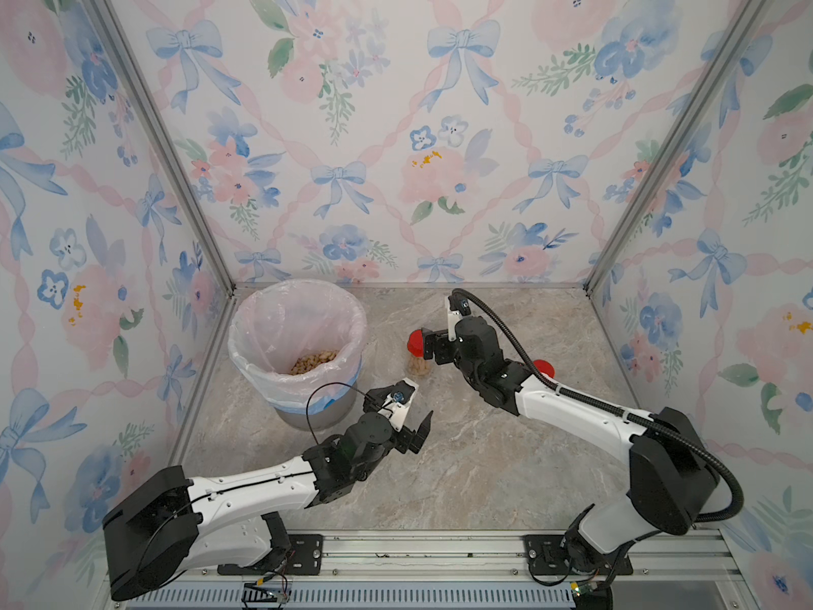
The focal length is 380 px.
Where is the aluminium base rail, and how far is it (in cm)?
(391, 571), 74.8 cm
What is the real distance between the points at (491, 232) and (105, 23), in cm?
96.8
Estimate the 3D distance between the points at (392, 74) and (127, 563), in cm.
93.7
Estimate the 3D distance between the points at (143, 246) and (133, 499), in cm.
59.0
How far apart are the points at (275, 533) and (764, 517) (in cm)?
87.9
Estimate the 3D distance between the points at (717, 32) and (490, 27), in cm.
45.1
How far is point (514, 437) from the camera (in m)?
0.920
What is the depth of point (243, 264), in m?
1.202
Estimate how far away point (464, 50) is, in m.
0.778
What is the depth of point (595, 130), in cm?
88.9
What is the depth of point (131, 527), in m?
0.448
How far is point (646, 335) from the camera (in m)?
1.012
